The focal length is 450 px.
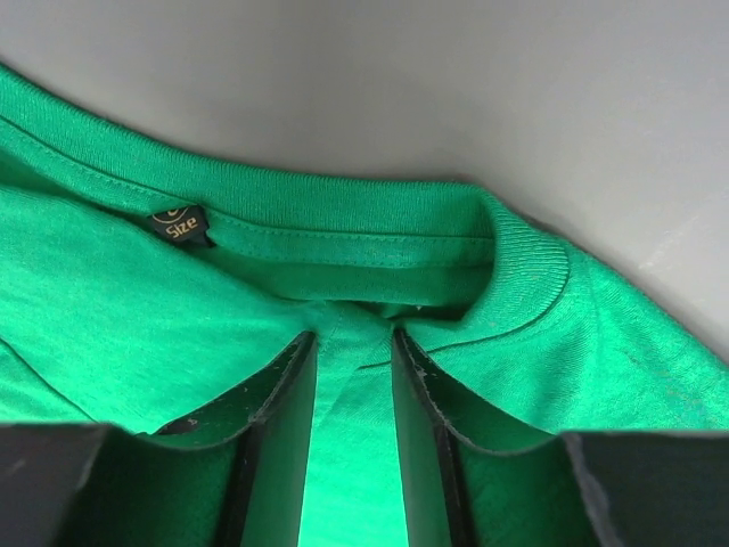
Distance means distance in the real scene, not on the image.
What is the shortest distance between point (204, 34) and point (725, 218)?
119 mm

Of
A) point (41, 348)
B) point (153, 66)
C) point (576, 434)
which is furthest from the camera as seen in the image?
point (41, 348)

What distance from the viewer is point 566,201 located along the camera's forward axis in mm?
102

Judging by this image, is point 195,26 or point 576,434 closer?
point 576,434

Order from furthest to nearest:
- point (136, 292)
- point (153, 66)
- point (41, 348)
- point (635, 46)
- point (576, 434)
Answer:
point (41, 348), point (136, 292), point (153, 66), point (635, 46), point (576, 434)

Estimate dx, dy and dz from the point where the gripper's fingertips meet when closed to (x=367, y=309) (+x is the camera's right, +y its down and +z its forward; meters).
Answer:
(0.005, -0.010, -0.009)

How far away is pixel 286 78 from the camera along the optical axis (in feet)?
0.311

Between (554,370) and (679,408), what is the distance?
4.0 cm

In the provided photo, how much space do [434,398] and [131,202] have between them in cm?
9.7

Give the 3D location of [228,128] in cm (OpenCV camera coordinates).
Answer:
(-3.3, -3.6, 10.6)

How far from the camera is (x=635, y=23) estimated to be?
0.249 ft

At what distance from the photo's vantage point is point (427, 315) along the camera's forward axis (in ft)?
0.442

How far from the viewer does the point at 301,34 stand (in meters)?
0.088

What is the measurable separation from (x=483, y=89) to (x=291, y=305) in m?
0.085

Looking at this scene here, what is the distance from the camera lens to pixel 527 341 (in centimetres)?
12.8

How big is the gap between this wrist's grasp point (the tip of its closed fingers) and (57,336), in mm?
122

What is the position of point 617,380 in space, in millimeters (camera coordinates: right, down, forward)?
(78, 32, 137)

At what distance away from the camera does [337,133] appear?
10.2 centimetres

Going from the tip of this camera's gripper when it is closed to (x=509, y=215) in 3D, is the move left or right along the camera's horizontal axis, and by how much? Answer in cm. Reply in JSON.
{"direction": "right", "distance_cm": 3.7}

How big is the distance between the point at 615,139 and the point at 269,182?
0.079 m

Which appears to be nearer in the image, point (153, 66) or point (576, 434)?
point (576, 434)

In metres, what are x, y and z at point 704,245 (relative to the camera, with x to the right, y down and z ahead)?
(0.079, -0.007, 0.103)

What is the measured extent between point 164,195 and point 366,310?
6.7 cm

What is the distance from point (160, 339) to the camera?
0.167 meters

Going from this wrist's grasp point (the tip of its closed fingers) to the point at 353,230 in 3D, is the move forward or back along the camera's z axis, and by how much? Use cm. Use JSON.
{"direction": "back", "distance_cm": 3.1}

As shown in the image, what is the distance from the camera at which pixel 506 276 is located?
112 millimetres
